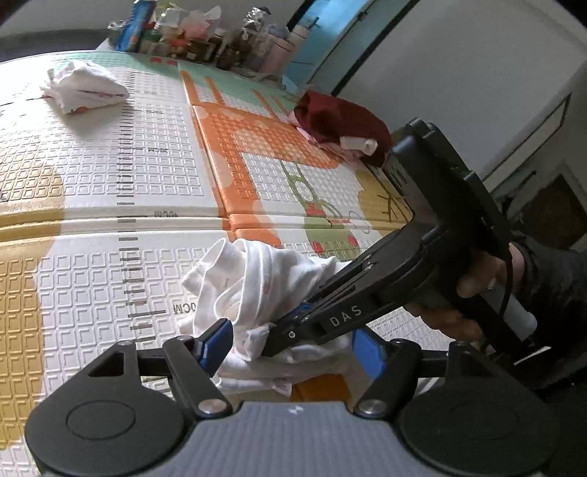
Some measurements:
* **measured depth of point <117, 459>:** 3.3 centimetres.
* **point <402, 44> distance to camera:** 139.3 centimetres.
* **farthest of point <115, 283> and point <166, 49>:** Point <166, 49>.
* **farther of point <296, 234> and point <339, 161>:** Point <339, 161>.
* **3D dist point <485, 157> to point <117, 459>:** 204.3 centimetres.
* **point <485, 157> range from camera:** 142.0 centimetres.
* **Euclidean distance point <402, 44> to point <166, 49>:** 171.5 centimetres.
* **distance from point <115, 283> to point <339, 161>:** 54.6 centimetres.
